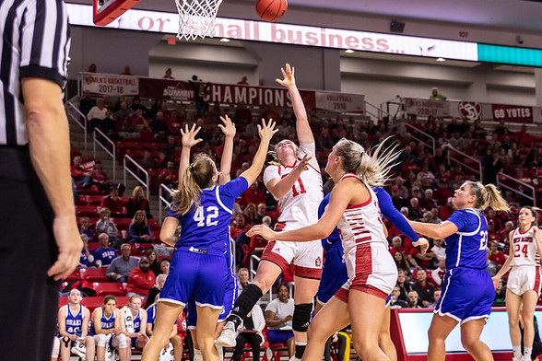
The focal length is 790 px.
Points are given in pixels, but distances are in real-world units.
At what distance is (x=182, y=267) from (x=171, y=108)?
1894 centimetres

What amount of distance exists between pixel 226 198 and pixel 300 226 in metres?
1.51

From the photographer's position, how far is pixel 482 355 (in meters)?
7.31

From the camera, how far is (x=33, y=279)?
2.27 metres

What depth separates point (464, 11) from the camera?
2628 centimetres

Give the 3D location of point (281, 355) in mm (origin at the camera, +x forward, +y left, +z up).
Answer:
(14376, -194, -3220)

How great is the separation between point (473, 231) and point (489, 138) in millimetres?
21314

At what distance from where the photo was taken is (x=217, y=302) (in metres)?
6.29

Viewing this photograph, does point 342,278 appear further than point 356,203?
Yes

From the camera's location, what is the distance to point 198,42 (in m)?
28.8

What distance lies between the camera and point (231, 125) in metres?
6.79

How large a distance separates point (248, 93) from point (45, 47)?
23340 mm

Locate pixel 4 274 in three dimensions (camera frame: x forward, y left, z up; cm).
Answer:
(222, 76, -27)

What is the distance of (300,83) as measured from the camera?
27.0 meters

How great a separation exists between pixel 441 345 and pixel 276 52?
20704 mm

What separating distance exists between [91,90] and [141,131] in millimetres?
2612

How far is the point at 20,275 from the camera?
224 cm

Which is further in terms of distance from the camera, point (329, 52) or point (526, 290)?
point (329, 52)

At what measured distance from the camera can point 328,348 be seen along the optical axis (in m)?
13.0

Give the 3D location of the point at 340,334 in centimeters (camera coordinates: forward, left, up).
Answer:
(1364, -121, -268)

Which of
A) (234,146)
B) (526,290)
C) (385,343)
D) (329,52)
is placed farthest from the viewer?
(329,52)

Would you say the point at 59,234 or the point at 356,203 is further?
the point at 356,203

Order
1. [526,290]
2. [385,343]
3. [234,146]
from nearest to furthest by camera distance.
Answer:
[385,343], [526,290], [234,146]
